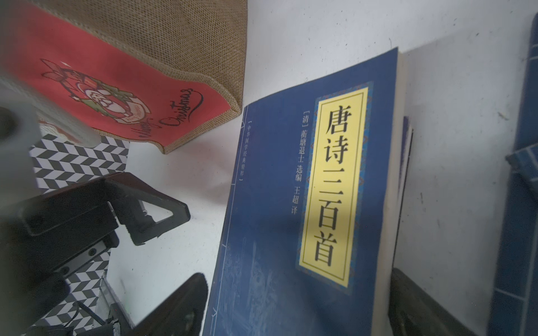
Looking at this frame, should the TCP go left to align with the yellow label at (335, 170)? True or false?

False.

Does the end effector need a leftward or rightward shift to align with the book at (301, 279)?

Right.

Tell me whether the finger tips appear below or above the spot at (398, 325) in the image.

Above.

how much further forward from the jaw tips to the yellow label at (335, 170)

Approx. 0.9 inches.

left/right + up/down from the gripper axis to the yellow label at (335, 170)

Right: 1.1 inches / up: 1.9 inches.

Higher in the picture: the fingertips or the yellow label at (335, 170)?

The yellow label at (335, 170).

